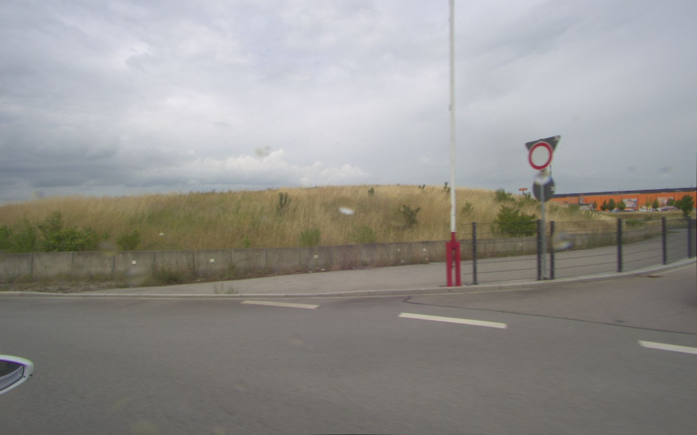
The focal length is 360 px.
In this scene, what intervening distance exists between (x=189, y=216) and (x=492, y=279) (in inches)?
486

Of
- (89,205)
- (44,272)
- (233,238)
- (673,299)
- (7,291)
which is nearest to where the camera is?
(673,299)

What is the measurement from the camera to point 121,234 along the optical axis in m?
13.2

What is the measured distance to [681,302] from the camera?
19.9ft

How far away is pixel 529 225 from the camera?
691 inches

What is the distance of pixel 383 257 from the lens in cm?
1176

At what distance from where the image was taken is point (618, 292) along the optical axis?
6.90 meters

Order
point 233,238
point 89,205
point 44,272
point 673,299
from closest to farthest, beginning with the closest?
point 673,299 < point 44,272 < point 233,238 < point 89,205

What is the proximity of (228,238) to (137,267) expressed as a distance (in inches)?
143

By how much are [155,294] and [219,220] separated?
25.4ft

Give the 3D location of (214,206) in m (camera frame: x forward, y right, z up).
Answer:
(16.48, -6.21, 0.80)

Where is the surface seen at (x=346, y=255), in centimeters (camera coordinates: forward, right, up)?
(1112, -8, -93)

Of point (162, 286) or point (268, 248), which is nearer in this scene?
point (162, 286)

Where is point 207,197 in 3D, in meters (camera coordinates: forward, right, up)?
(19.68, -7.80, 1.43)

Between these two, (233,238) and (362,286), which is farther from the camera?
(233,238)

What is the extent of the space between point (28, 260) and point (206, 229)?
5.50 m

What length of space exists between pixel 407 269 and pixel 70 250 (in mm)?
9295

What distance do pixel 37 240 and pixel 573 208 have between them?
41.2 metres

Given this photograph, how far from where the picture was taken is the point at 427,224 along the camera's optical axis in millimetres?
18371

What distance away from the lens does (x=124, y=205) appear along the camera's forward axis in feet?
50.8

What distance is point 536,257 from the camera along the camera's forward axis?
13.3 metres

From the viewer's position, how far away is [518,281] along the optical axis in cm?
778

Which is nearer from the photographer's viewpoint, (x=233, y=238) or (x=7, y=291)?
(x=7, y=291)
